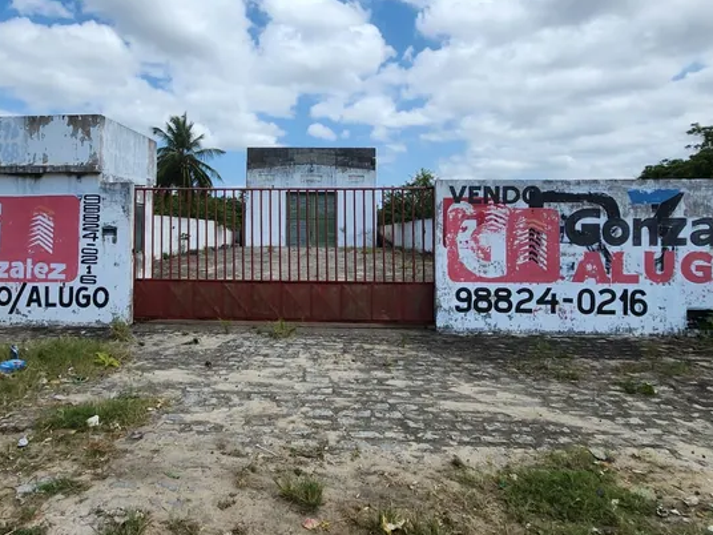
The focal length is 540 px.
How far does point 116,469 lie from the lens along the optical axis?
141 inches

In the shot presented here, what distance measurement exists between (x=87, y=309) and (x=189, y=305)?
1.57 meters

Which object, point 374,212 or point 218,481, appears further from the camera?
point 374,212

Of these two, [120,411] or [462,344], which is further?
[462,344]

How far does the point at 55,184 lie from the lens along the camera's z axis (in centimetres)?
802

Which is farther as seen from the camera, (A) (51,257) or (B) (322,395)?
(A) (51,257)

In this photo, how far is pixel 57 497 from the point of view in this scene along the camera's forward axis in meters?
3.22

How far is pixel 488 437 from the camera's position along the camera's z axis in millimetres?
4398

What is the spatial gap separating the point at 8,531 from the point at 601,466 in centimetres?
360

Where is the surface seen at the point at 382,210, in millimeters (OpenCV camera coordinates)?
(364, -883, 8221)

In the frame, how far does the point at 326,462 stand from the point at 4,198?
23.8 feet

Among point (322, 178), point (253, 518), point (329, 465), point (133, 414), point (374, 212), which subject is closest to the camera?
point (253, 518)

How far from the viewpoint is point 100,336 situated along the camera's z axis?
7448 mm

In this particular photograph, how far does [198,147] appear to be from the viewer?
30344 millimetres

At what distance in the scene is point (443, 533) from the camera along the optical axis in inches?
119

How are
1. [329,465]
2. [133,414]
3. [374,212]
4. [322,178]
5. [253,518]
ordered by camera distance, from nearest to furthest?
1. [253,518]
2. [329,465]
3. [133,414]
4. [374,212]
5. [322,178]

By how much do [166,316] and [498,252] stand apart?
504 cm

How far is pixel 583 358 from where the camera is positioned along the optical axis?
6.92 metres

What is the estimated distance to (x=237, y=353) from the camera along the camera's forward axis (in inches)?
262

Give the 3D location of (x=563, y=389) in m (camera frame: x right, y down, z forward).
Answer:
(2.00, 1.16, 5.69)

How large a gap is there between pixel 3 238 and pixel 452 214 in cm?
697

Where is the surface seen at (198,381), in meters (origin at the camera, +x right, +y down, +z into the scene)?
(-1.63, 1.14, 5.54)

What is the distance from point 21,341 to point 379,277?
568cm
